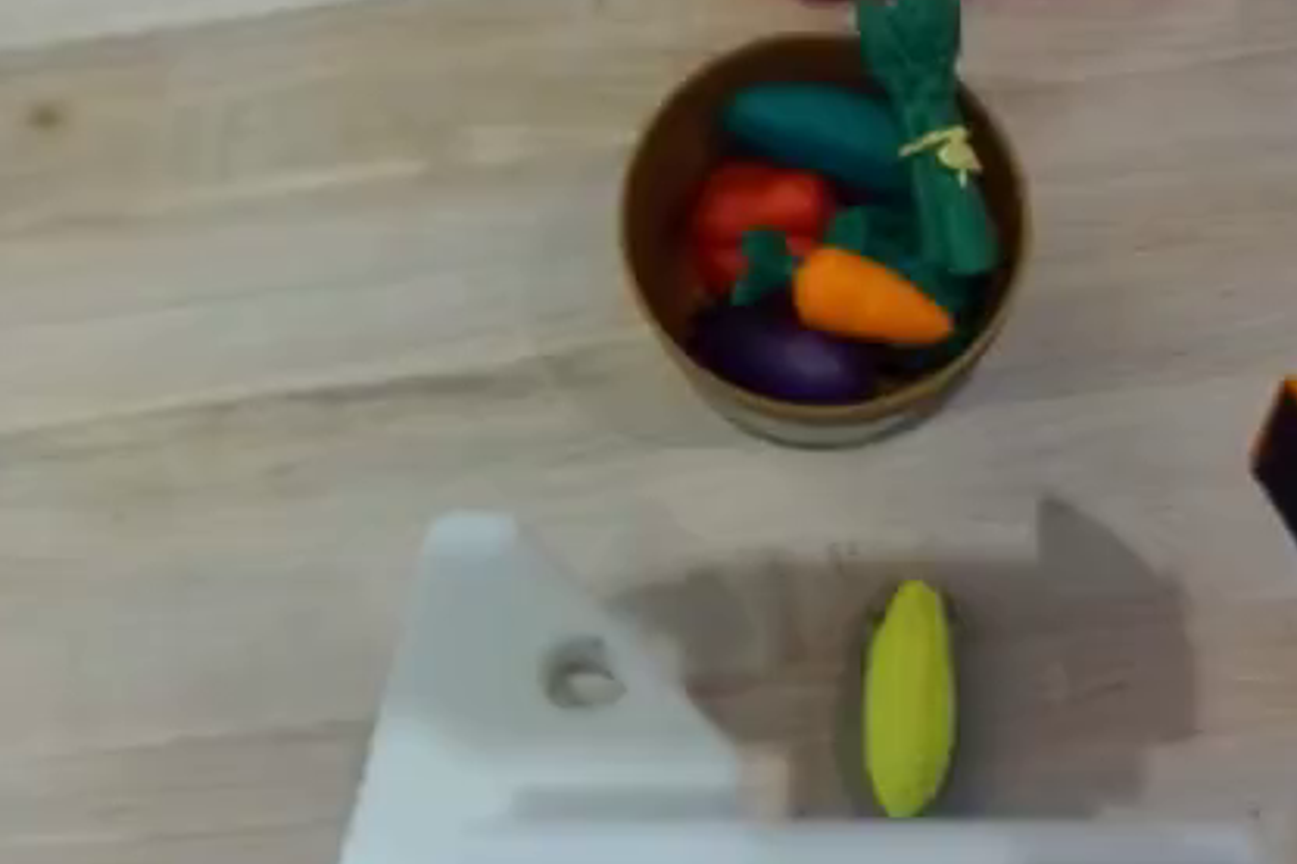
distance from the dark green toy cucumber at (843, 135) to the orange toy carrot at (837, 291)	71 millimetres
